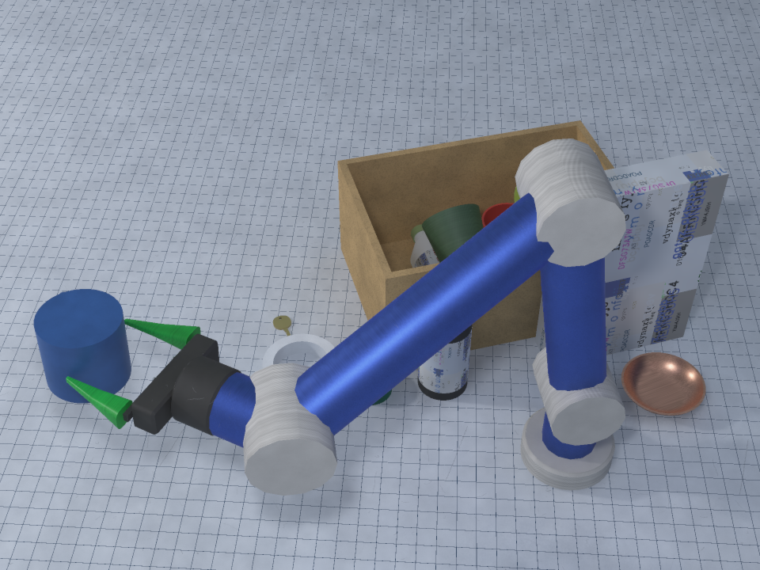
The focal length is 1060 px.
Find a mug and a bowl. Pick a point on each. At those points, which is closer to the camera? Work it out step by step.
Mug: pixel (83, 343), depth ~ 107.1 cm
Bowl: pixel (663, 383), depth ~ 144.7 cm
Depths: 107.1 < 144.7
Closer to the camera: mug
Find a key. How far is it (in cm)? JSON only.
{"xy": [283, 324], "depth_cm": 153.2}
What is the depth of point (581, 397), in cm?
121.7
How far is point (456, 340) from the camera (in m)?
1.353
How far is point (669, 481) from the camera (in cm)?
133.4
